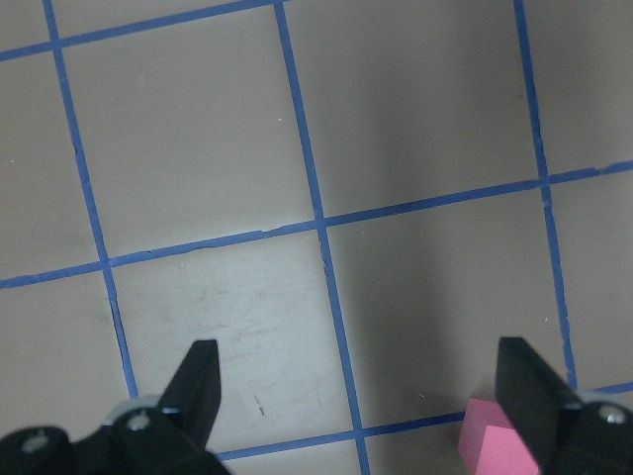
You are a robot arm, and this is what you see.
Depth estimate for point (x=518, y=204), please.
488 millimeters
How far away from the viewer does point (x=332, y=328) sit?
504 millimeters
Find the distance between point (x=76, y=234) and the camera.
500 millimeters
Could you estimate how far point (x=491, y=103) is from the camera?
480 millimeters
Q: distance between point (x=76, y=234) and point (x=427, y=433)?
442 millimeters
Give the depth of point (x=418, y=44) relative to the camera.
476 millimeters
